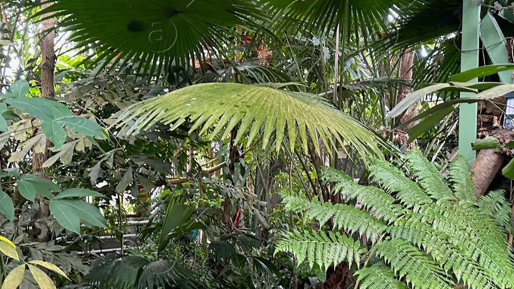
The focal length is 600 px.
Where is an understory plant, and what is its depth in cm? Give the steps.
Position in the image: (408, 235)
Endpoints: (287, 208), (510, 253)
Apparent span = sqrt((510 - 287)**2 + (253 - 208)**2) = 227 px
True span ~ 74.0 cm
Distance from the camera = focal length * true span / apparent span = 600 * 74.0 / 227 = 195.6 cm
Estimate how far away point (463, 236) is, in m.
1.924
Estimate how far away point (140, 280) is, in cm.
304.8
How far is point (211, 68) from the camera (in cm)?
349.2
